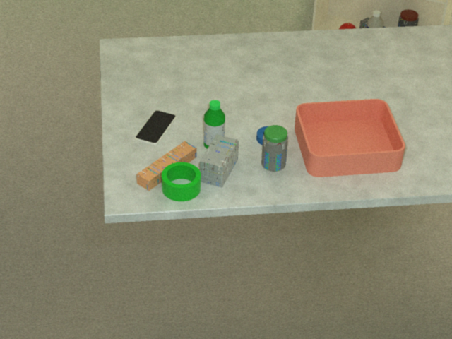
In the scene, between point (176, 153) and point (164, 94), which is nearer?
point (176, 153)

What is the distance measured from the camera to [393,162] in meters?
2.597

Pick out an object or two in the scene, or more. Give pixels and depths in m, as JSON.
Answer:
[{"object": "jar", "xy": [275, 148], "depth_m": 2.548}, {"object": "box", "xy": [219, 160], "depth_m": 2.525}]

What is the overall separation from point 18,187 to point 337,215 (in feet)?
4.062

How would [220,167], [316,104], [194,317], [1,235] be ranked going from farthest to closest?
1. [1,235]
2. [194,317]
3. [316,104]
4. [220,167]

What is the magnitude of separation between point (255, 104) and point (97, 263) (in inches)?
38.58

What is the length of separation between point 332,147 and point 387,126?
0.571ft

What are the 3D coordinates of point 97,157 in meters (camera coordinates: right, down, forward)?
(-0.517, -0.050, 3.899)

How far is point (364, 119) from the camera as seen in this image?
2.787 metres

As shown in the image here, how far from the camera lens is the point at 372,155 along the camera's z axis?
256.8cm

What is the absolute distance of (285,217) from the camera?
3.661 metres

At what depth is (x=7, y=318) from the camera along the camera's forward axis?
10.671ft

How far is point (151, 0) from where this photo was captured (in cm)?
482.5

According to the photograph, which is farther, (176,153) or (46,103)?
(46,103)

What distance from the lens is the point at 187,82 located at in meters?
2.910

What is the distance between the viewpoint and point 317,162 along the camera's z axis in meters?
2.562

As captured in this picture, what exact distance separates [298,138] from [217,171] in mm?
298

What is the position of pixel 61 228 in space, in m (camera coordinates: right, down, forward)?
(-0.608, 0.219, 3.584)
